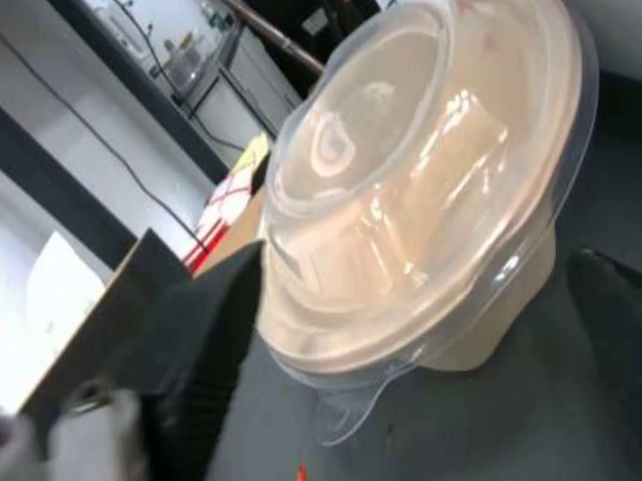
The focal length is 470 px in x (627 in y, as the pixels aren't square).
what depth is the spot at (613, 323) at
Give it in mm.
about 106 millimeters
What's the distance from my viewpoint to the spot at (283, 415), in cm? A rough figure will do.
about 29 centimeters
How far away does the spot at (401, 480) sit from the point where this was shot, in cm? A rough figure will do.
about 19 centimeters
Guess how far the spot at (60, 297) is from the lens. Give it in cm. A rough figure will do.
about 58 centimeters
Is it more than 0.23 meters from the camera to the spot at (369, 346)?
no
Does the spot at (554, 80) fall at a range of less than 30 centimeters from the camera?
yes
